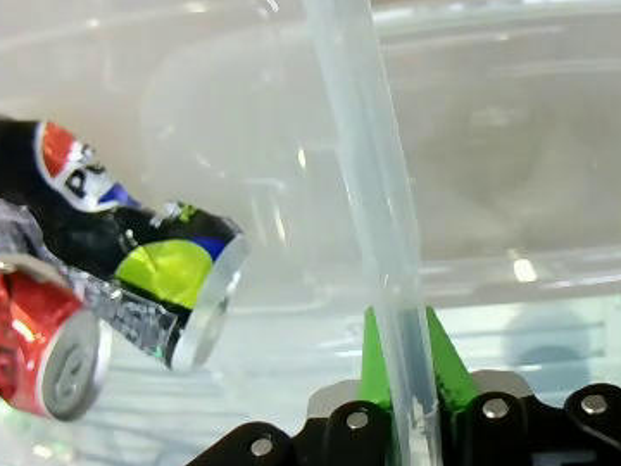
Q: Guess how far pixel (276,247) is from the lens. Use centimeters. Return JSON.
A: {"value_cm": 37.1}
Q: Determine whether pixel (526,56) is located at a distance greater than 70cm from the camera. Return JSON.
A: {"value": false}
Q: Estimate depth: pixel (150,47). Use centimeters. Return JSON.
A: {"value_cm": 35.3}
